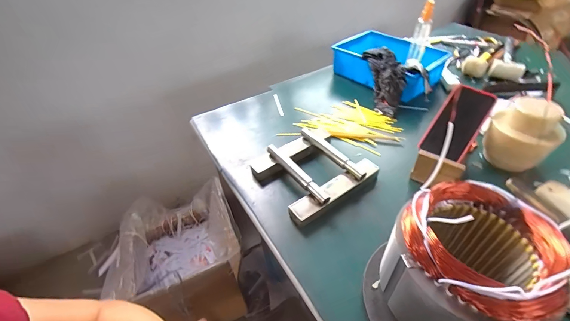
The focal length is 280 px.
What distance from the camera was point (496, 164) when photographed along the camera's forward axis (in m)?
0.568

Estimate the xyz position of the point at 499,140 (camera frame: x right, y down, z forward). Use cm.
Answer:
(42.7, -4.0, 55.0)

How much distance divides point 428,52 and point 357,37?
0.731 ft

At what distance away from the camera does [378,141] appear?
640 millimetres

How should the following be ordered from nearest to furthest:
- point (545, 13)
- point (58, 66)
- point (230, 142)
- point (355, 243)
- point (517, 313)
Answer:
point (517, 313)
point (355, 243)
point (230, 142)
point (58, 66)
point (545, 13)

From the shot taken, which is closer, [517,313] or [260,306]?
[517,313]

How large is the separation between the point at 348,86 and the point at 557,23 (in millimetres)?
1475

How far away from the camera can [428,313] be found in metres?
0.337

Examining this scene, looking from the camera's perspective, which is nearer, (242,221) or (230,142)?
(230,142)

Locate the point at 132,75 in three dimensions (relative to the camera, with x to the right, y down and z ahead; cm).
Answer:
(-75.6, -41.9, 136.9)

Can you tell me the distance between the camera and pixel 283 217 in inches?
19.76

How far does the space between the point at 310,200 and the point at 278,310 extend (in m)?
0.725

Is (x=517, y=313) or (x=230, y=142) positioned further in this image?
(x=230, y=142)

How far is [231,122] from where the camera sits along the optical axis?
0.707 meters

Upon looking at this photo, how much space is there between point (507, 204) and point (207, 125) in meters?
0.629

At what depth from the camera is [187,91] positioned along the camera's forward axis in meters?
1.451

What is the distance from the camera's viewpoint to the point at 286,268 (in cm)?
44.2

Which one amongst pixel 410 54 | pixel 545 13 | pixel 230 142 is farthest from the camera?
pixel 545 13

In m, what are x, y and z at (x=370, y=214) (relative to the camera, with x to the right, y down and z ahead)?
(0.157, 0.098, 0.506)

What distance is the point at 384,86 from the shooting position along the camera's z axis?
0.707m

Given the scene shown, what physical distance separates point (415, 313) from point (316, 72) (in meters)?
0.731

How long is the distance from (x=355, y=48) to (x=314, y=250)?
721 millimetres

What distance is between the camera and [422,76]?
682 millimetres
